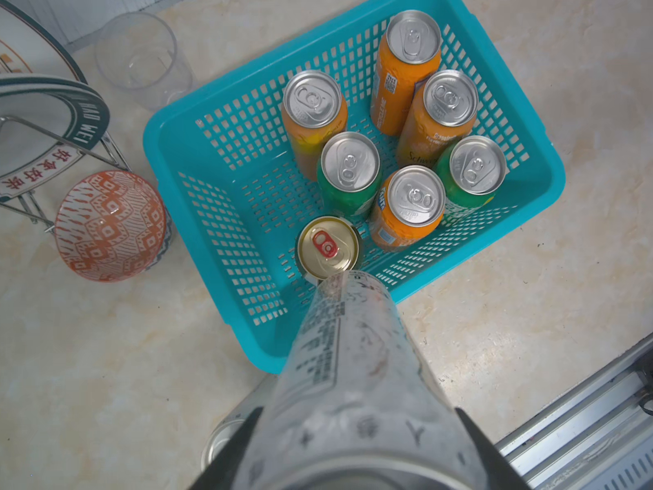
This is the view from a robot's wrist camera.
Camera-to-spot at (547, 237) range? about 34.7cm
teal basket visible? yes
Is the orange patterned bowl more distant from the camera than 80cm? no
